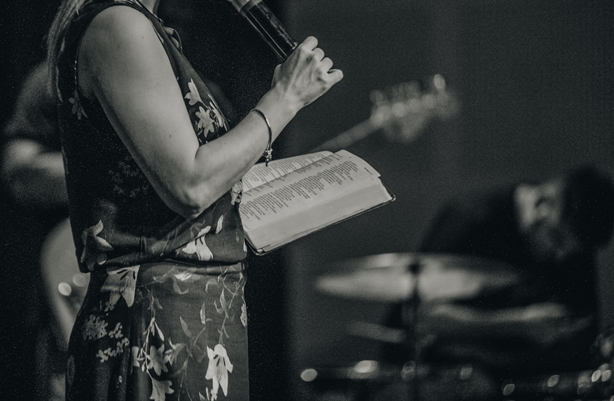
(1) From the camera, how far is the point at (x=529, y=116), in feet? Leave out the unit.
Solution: 7.2
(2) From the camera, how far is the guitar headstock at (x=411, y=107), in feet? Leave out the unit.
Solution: 7.0
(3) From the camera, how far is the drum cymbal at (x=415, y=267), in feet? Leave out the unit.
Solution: 6.7
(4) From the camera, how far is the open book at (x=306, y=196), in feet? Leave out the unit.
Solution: 4.2
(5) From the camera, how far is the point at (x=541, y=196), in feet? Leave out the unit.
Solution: 7.1
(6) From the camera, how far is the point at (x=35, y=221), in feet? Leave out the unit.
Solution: 5.2
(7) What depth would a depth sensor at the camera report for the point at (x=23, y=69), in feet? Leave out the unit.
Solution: 5.2
